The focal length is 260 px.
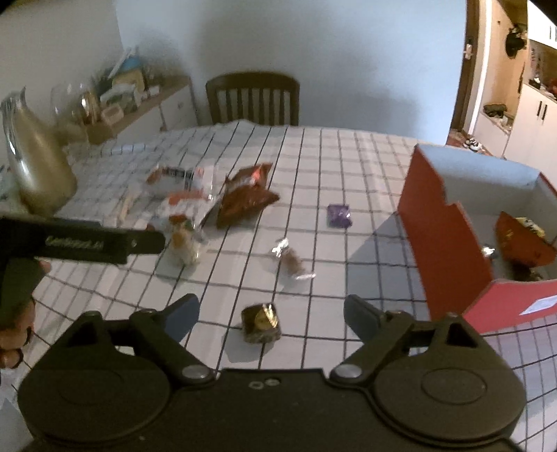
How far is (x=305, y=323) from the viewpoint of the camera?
0.24 meters

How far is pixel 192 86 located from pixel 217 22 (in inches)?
13.57

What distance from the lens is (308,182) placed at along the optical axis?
0.40m

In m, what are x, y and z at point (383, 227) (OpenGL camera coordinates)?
(0.146, 0.012, -0.324)

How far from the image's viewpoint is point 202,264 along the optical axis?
30.2 centimetres

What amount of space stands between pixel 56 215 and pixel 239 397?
586mm

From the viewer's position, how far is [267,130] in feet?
1.80

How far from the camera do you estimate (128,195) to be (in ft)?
1.34

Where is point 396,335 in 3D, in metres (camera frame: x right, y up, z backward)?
(0.039, -0.031, -0.071)

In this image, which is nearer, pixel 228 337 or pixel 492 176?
pixel 228 337

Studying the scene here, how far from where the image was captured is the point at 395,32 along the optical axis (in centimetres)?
73.9

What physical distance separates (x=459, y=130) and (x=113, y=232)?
334.7cm

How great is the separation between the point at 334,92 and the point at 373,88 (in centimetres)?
17.8

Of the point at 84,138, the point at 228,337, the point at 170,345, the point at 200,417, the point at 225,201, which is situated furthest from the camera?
the point at 84,138

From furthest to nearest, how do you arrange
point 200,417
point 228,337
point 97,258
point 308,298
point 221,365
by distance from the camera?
1. point 308,298
2. point 228,337
3. point 221,365
4. point 97,258
5. point 200,417

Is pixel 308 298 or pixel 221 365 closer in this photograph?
pixel 221 365

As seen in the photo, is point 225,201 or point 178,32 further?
point 178,32

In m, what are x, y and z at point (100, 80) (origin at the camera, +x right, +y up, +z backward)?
(-0.736, 0.666, -0.764)

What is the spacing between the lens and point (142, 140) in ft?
1.90

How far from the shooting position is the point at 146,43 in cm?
87.9

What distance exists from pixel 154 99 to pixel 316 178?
826mm

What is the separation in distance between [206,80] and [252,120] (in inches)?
12.02

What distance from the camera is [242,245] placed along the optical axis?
31.9cm
